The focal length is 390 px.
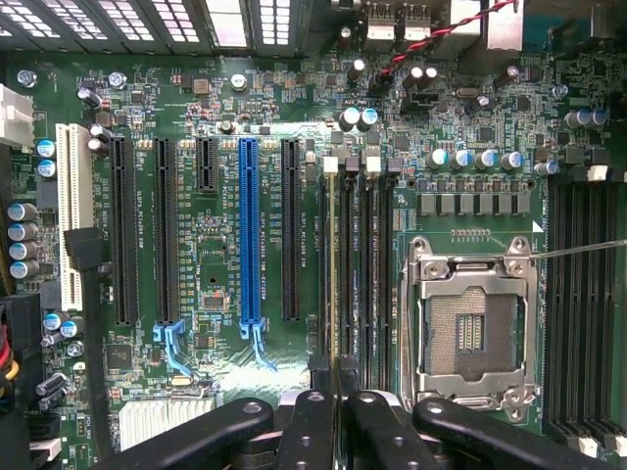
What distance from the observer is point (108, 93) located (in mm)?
187

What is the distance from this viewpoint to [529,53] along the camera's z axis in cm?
20.4

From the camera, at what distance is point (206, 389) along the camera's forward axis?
0.197 metres

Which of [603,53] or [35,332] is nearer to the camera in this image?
[35,332]

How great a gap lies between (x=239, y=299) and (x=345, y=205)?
7.2 cm

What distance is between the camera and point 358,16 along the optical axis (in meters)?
0.182

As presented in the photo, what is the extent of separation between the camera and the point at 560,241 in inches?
8.19

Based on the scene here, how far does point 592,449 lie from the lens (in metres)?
0.197

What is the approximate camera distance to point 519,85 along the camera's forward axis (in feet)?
0.671

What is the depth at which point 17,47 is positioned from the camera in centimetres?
18.0

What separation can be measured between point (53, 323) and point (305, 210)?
0.436 feet

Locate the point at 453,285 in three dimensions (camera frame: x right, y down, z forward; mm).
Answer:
(73, 24, 200)

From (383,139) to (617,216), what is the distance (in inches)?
5.44

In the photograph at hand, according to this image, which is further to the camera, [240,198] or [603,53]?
[603,53]

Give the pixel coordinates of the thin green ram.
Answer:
(333, 265)

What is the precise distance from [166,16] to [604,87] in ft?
0.742

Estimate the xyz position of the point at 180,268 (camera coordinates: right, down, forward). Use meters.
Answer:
(-0.066, 0.015, 0.193)
